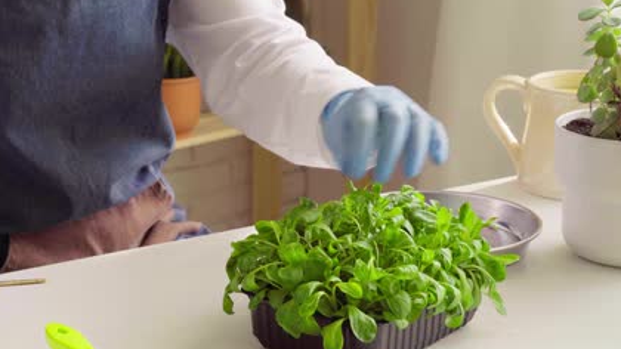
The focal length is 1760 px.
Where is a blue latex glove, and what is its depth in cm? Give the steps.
Position in the image: (382, 132)
Edges: (321, 120), (448, 145)
Size in the image = √((448 − 321)² + (145 − 120)²) = 129 px
Physical size ≈ 11.0 cm
Distance from the camera = focal length × physical size ÷ size in the image = 1760 × 11.0 ÷ 129 = 150.1 cm
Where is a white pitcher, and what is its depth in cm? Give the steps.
Position in the image: (537, 124)
Edges: (531, 192), (538, 74)
Size in the image = √((538 − 531)² + (192 − 74)²) = 118 px
Physical size ≈ 11.6 cm
Distance from the camera = focal length × physical size ÷ size in the image = 1760 × 11.6 ÷ 118 = 173.0 cm
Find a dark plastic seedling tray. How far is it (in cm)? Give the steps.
Position in the image: (352, 346)
Edges: (255, 334), (459, 329)
Size in the image = √((459 − 255)² + (334 − 329)²) = 204 px
Physical size ≈ 15.7 cm
Distance from the camera = focal length × physical size ÷ size in the image = 1760 × 15.7 ÷ 204 = 135.5 cm
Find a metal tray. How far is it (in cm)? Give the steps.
Position in the image: (504, 216)
Edges: (422, 192), (535, 237)
Size in the image = √((535 − 422)² + (237 − 192)²) = 122 px
Physical size ≈ 11.0 cm
Distance from the camera = focal length × physical size ÷ size in the image = 1760 × 11.0 ÷ 122 = 158.7 cm
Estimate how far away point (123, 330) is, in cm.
142.3
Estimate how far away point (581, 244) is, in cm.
152.9
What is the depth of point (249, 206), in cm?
312.1
